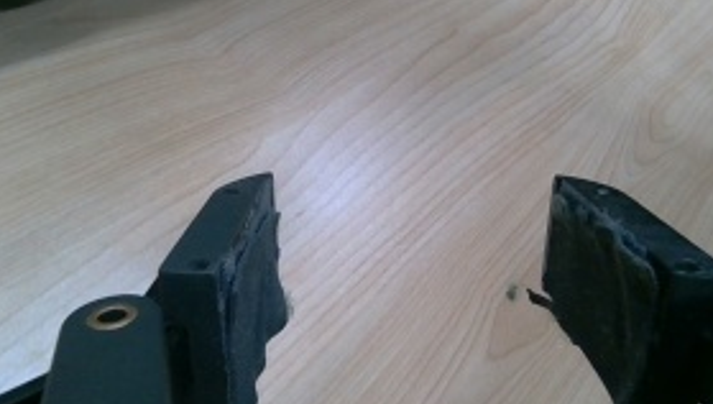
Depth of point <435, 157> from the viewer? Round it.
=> 27 centimetres, roughly.
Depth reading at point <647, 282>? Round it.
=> I'd say 7 centimetres.
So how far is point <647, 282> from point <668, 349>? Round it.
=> Around 1 centimetre.
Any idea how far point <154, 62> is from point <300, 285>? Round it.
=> That's roughly 12 centimetres.
